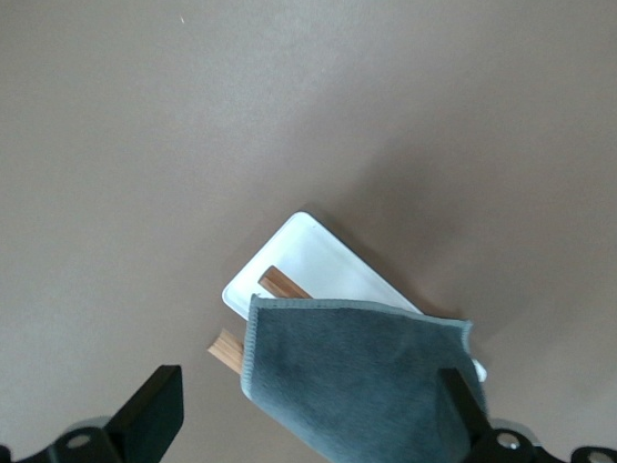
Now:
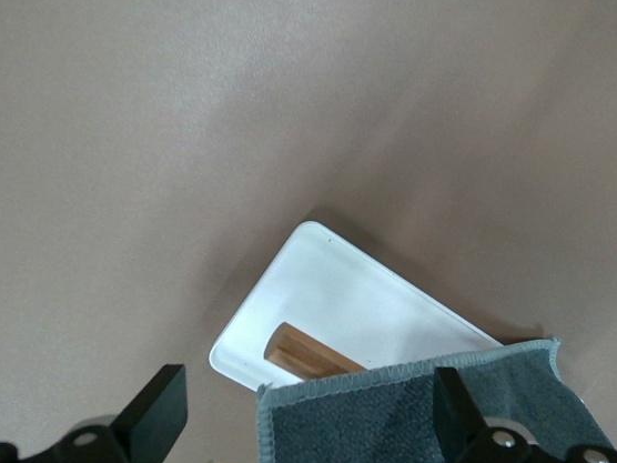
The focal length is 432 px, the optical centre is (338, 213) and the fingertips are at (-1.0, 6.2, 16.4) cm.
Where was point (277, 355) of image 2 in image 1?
[265, 281]
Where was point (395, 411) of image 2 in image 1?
[327, 323]
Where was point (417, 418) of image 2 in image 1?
[339, 329]
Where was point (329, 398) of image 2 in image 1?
[290, 309]
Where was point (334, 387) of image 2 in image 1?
[294, 304]
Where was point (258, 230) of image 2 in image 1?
[266, 212]
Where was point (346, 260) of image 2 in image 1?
[324, 241]
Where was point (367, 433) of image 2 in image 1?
[309, 332]
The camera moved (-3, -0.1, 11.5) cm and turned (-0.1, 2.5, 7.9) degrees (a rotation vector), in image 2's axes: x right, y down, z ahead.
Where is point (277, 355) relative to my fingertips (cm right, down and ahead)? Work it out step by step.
Same point in image 1: (265, 281)
Lens distortion: small
Without the rotation = (265, 281) rotated by (0.1, -2.5, -7.9) degrees = (256, 292)
Shift in y = 292 − 355 = -63 px
Pixels from centre = 292 − 213 = 79 px
Depth = (focal length × move down − pixels from centre × move ahead) ÷ shift = (432 × (-0.1) − 79 × 11.5) ÷ (-63) = (-43.2 − 908.5) ÷ (-63) = -951.7 ÷ (-63) = 15.1 cm
Right of the camera = (x − centre x) × depth ÷ focal length = (277 − 338) × 15.1 ÷ 432 = -2.1 cm
Down from the camera = (y − centre y) × depth ÷ focal length = (355 − 213) × 15.1 ÷ 432 = 5.0 cm
Offset = (right, down, depth) − fingertips = (-2.1, 5.0, 15.1) − (-1.0, 6.2, 16.4) = (-1.1, -1.2, -1.3) cm
Between the fingers? maybe
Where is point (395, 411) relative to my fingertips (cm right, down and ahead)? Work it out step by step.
Same point in image 1: (327, 323)
Lens distortion: small
Without the rotation = (327, 323) rotated by (0.1, -2.5, -7.9) degrees = (323, 324)
Shift in y = 324 − 411 = -87 px
Pixels from centre = 324 − 213 = 111 px
Depth = (focal length × move down − pixels from centre × move ahead) ÷ shift = (432 × (-0.1) − 111 × 11.5) ÷ (-87) = (-43.2 − 1276.5) ÷ (-87) = -1319.7 ÷ (-87) = 15.2 cm
Right of the camera = (x − centre x) × depth ÷ focal length = (395 − 338) × 15.2 ÷ 432 = 2.0 cm
Down from the camera = (y − centre y) × depth ÷ focal length = (411 − 213) × 15.2 ÷ 432 = 7.0 cm
Offset = (right, down, depth) − fingertips = (2.0, 7.0, 15.2) − (-1.0, 6.2, 16.4) = (3.0, 0.8, -1.2) cm
Between the fingers? maybe
